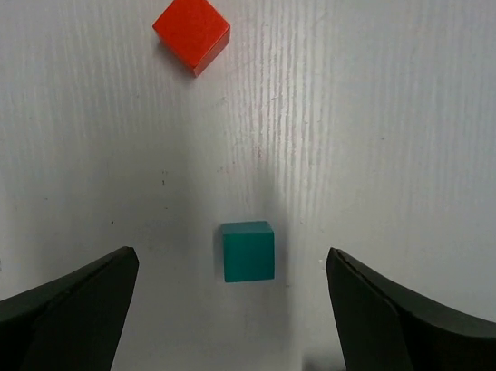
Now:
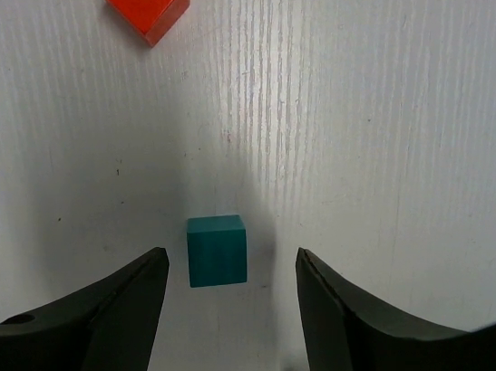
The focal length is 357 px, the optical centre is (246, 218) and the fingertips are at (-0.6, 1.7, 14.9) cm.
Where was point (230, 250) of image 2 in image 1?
[259, 250]
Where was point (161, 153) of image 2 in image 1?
[201, 166]
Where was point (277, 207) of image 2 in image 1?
[300, 214]
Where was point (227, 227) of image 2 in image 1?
[257, 231]
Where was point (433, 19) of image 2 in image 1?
[439, 51]
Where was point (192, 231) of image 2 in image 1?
[227, 233]
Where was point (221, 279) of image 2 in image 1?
[251, 275]
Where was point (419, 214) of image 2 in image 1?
[429, 222]
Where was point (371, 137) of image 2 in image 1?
[384, 154]
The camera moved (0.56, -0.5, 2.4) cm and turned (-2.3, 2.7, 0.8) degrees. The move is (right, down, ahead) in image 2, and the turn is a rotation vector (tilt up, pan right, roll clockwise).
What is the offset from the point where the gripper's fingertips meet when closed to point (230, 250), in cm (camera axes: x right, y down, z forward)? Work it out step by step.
In image 1: (259, 250)
Lens distortion: small
With the camera's turn undone = (259, 250) rotated by (2.3, -2.7, -0.8) degrees = (243, 236)
Disparity in y = 236 - 250 = -14 px
Pixels from centre = 236 - 218 = 18 px
Depth = (focal length × move down - pixels from centre × move ahead) / disparity = (357 × (-0.5) - 18 × 2.4) / (-14) = (-178.5 - 43.2) / (-14) = -221.7 / (-14) = 15.8 cm
Right of the camera = (x - centre x) × depth / focal length = (230 - 246) × 15.8 / 357 = -0.7 cm
Down from the camera = (y - centre y) × depth / focal length = (250 - 218) × 15.8 / 357 = 1.4 cm
From the fingertips = (right, down, depth) - fingertips = (-0.7, 1.4, 15.8) - (-0.6, 1.7, 14.9) = (-0.1, -0.3, 0.9) cm
Is that point where the fingertips would close? maybe
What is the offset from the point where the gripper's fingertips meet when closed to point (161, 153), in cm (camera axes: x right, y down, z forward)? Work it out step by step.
In image 1: (201, 166)
Lens distortion: small
With the camera's turn undone = (201, 166) rotated by (2.3, -2.7, -0.8) degrees = (183, 152)
Disparity in x = 183 - 161 = 22 px
Pixels from centre = 183 - 246 = -63 px
Depth = (focal length × move right - pixels from centre × move ahead) / disparity = (357 × 0.56 - (-63) × 2.4) / 22 = (199.92 - (-151.2)) / 22 = 351.12 / 22 = 16.0 cm
Right of the camera = (x - centre x) × depth / focal length = (161 - 246) × 16.0 / 357 = -3.8 cm
Down from the camera = (y - centre y) × depth / focal length = (153 - 218) × 16.0 / 357 = -2.9 cm
From the fingertips = (right, down, depth) - fingertips = (-3.8, -2.9, 16.0) - (-0.6, 1.7, 14.9) = (-3.2, -4.6, 1.1) cm
Is that point where the fingertips would close? no
